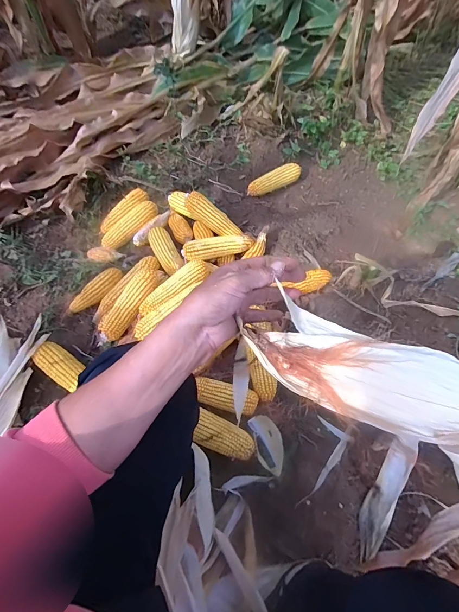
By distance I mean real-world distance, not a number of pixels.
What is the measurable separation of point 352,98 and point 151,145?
81.3 cm

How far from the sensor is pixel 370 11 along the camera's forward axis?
105.7 cm

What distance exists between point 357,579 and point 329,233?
867 mm

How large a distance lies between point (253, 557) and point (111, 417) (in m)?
0.476

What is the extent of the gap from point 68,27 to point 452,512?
2.016m

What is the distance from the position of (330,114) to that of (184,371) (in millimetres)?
1383

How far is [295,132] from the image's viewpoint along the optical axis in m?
1.273

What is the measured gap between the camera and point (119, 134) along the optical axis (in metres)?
1.178

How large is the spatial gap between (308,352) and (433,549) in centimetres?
49.1

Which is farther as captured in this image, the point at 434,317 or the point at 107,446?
the point at 434,317

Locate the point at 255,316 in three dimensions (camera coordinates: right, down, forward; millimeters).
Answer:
(31, 13, 377)

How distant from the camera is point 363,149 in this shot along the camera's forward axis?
1.225 m

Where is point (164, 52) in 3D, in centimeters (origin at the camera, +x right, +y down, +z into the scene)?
(-26.2, -102.3, 128.4)

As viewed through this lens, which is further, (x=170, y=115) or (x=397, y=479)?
(x=170, y=115)

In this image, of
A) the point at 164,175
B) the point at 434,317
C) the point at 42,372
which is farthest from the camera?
the point at 164,175

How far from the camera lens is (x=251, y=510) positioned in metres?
0.624

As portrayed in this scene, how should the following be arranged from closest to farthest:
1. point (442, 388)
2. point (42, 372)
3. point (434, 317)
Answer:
point (442, 388) < point (42, 372) < point (434, 317)

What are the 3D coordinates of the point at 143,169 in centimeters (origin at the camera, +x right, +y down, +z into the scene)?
(-28.8, -45.7, 106.6)

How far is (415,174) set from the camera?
46.67 inches

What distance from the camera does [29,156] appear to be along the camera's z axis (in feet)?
3.404

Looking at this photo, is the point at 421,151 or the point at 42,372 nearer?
the point at 42,372

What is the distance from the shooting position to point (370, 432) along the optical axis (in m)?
0.714

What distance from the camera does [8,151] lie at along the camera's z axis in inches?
40.80
